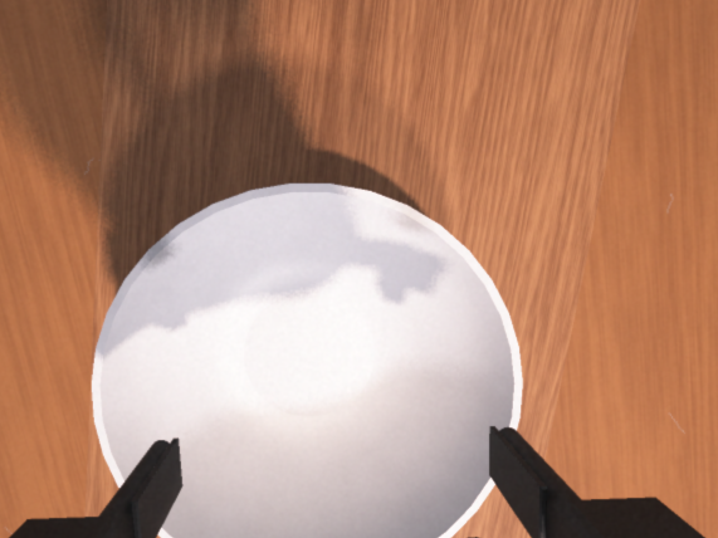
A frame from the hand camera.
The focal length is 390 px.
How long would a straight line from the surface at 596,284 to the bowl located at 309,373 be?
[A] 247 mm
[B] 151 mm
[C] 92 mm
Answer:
[B]
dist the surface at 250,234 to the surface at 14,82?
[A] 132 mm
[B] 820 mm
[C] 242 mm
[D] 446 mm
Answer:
[A]
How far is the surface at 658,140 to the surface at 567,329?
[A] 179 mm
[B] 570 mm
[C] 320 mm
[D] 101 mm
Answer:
[D]
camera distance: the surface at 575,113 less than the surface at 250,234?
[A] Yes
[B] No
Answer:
[B]
